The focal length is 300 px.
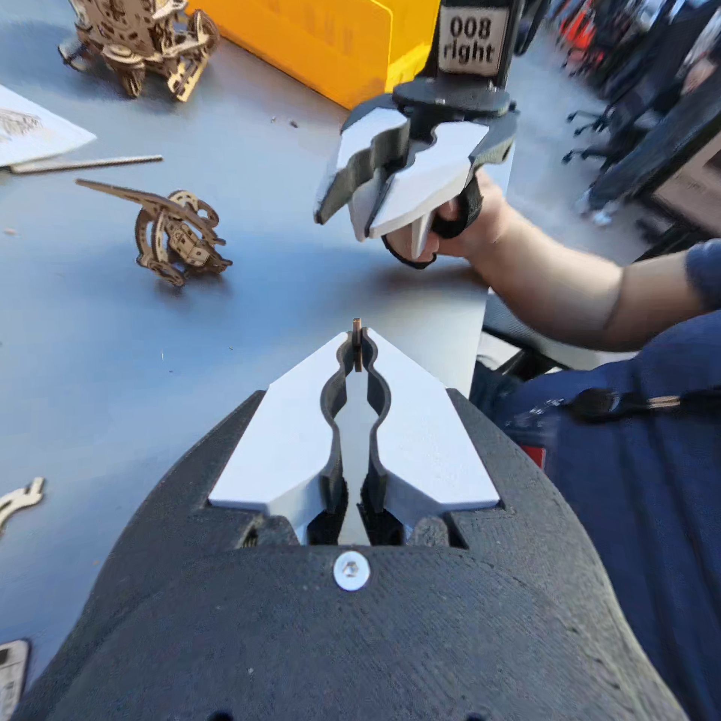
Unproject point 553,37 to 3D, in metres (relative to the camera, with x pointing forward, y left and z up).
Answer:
(4.340, -2.767, 4.636)

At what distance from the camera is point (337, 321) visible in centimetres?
23.7

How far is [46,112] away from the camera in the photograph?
0.811 ft

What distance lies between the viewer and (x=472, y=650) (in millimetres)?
42

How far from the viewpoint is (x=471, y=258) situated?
29.5cm

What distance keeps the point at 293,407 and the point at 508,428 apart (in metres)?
0.271

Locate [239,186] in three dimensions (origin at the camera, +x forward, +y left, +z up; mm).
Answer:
(274, 110, 158)

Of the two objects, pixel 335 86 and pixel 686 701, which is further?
pixel 335 86

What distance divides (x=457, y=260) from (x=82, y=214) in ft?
1.046

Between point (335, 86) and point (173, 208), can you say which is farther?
point (335, 86)

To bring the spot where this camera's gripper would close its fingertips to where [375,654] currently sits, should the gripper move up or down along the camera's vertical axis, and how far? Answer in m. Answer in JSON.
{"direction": "down", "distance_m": 0.055}

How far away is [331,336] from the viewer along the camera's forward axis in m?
0.229

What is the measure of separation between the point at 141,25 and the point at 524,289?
1.356ft

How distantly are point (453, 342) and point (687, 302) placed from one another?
22.0 cm

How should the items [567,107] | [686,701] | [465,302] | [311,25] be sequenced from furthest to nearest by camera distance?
[567,107] > [311,25] > [465,302] > [686,701]

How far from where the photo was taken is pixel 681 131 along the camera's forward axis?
5.269ft

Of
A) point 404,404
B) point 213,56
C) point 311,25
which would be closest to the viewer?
point 404,404

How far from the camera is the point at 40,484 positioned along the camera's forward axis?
0.453 feet

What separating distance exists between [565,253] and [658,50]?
289.1 centimetres

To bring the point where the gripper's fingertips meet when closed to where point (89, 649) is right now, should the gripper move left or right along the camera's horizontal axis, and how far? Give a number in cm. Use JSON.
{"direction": "left", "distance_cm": 4.0}

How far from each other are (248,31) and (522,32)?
2.866 meters

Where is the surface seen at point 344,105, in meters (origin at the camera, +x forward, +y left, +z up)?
(0.396, 0.021, 0.334)

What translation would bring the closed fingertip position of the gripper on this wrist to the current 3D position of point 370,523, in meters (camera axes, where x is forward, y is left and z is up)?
(0.022, -0.006, -0.108)

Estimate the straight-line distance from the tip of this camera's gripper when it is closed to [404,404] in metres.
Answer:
0.069

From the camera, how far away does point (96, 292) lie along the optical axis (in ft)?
0.626

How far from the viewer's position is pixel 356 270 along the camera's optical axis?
26.9 centimetres

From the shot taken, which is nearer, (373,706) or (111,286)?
(373,706)
